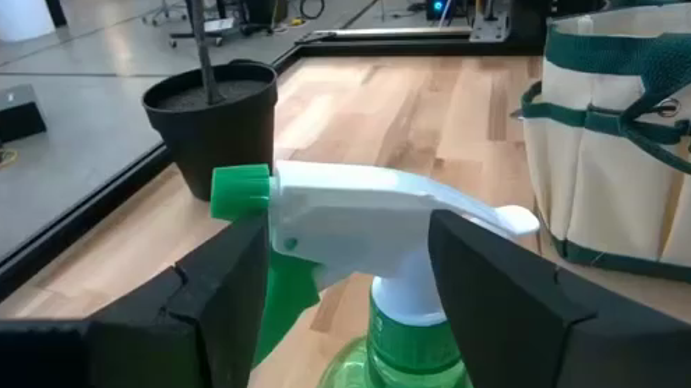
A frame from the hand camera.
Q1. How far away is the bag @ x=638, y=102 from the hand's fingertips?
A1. 185 mm

